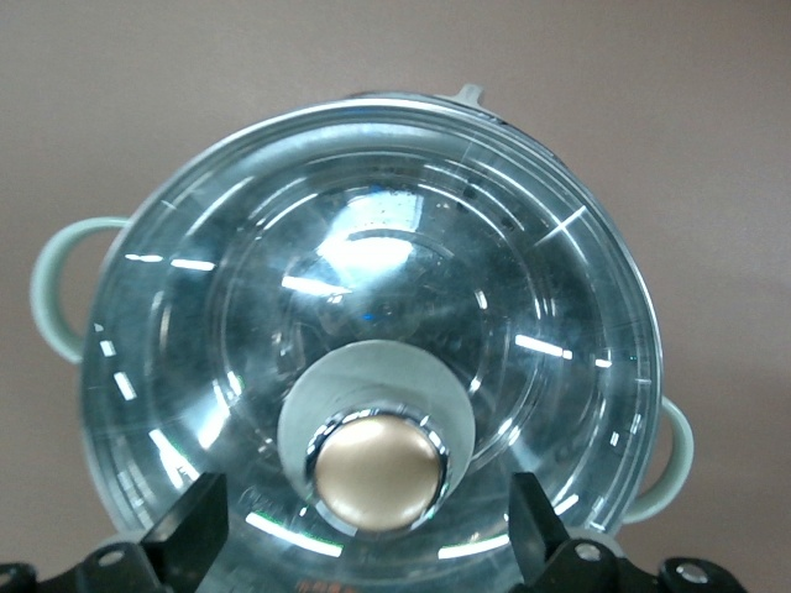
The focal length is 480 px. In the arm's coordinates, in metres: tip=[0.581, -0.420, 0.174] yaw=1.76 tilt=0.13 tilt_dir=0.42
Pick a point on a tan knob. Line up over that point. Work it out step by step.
Tan knob: pixel (377, 467)
Going straight down, the gripper lands at: (369, 482)
Gap right in the picture ≈ 0.004 m
Gap up in the picture ≈ 0.019 m
Picture right, in the arm's axes = (cos(yaw), sin(yaw)) = (cos(1.76), sin(1.76)) = (-0.188, 0.982)
Picture up, in the arm's axes = (-sin(yaw), cos(yaw)) = (-0.982, -0.188)
Move = gap right × picture right + gap up × picture up = 0.004 × (-0.188, 0.982) + 0.019 × (-0.982, -0.188) = (-0.019, 0.000) m
Goal = tip + move = (0.581, -0.420) + (-0.019, 0.000) = (0.562, -0.420) m
Length of the move = √((-0.019)² + 0.000²) = 0.019 m
Lined up to begin with (within 0.02 m)? 0.019 < 0.02, so yes
